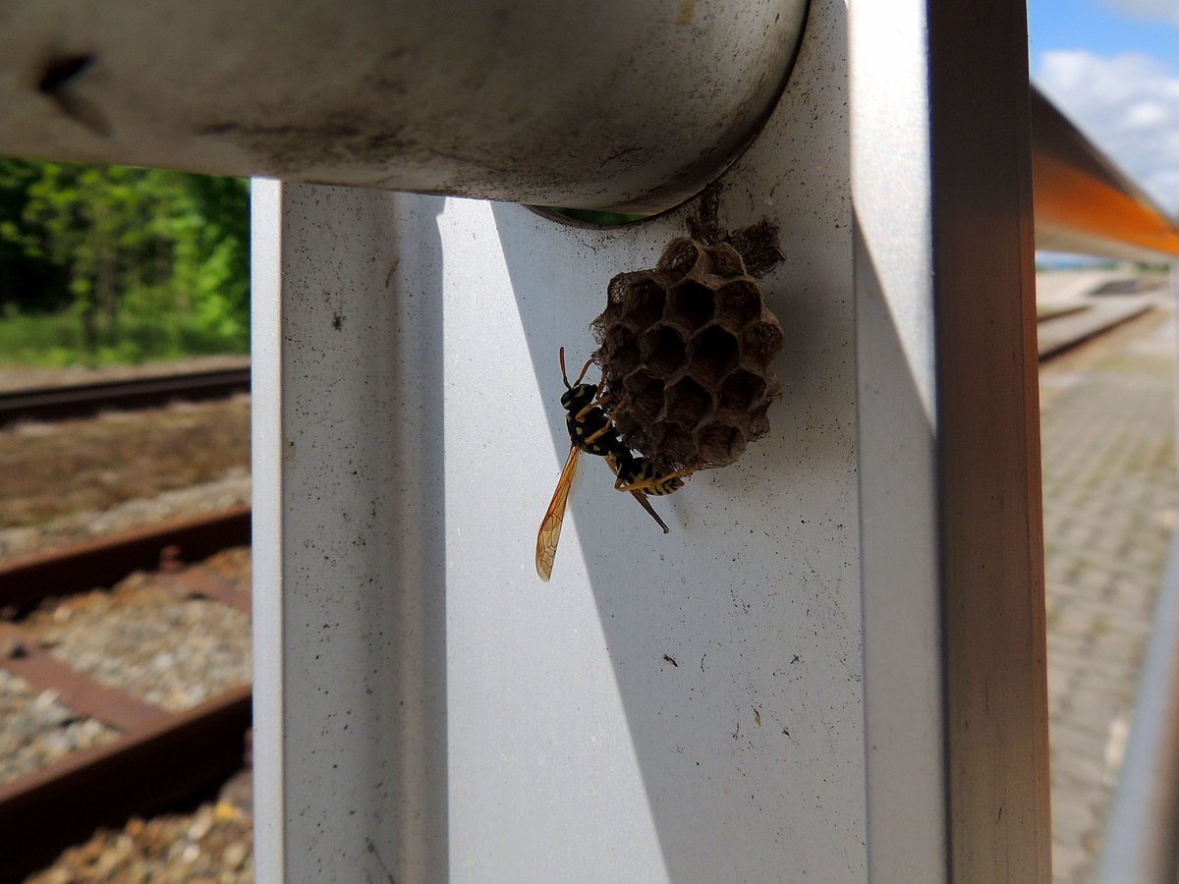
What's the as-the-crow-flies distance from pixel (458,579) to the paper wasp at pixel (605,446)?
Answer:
The estimated distance from the paper wasp at pixel (605,446) to pixel (458,579) is 39 mm.
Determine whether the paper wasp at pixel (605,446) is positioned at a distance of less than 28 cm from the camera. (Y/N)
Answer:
Y
